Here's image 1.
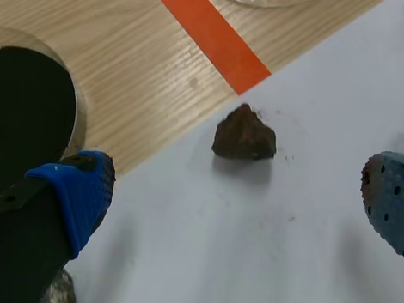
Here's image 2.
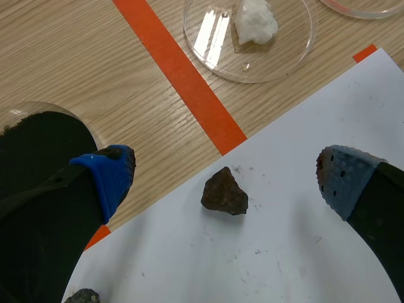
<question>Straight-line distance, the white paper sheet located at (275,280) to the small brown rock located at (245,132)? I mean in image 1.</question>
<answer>Looks like 6.1 centimeters.</answer>
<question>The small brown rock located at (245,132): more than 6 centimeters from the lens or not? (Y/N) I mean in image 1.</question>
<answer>Y</answer>
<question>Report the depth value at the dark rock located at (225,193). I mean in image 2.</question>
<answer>13.4 centimeters or so.</answer>
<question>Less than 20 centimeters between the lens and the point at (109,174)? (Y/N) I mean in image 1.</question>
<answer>Y</answer>
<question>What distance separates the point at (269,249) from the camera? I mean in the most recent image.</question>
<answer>Roughly 14.6 centimeters.</answer>
